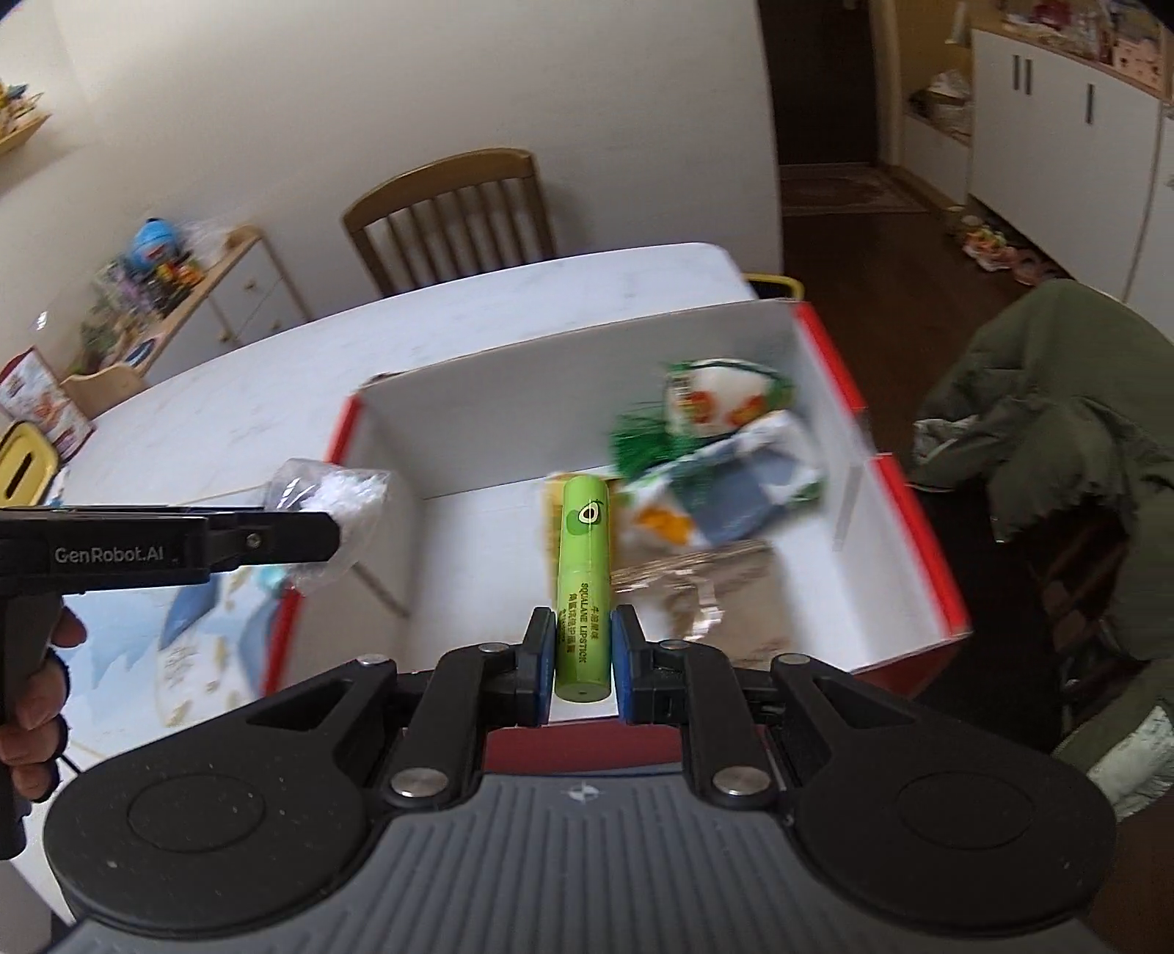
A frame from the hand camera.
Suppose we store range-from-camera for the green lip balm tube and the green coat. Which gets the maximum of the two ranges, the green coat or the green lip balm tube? the green coat
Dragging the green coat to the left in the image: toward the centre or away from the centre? toward the centre
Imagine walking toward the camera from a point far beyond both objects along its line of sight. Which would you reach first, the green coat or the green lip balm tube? the green coat
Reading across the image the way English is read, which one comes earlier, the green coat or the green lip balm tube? the green lip balm tube
